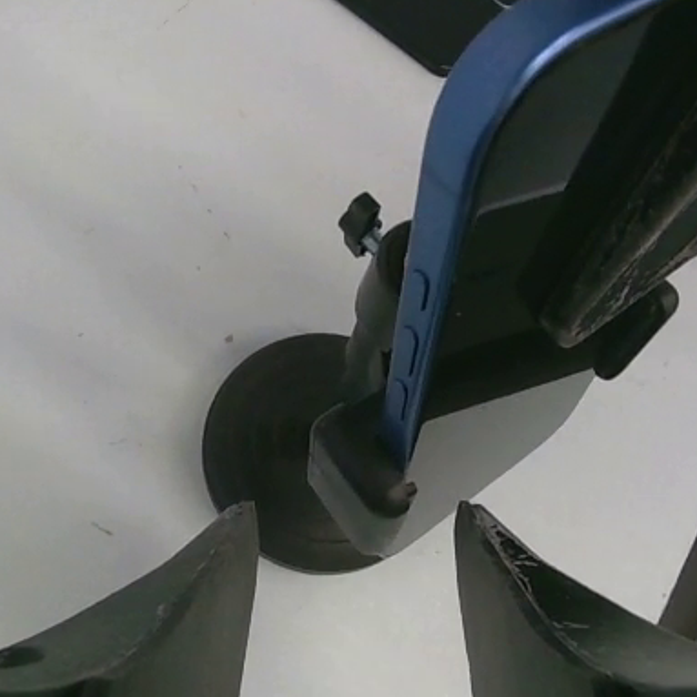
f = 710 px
Which way is the blue phone from the fingertips, left or right, and how far?
1.9 cm right.

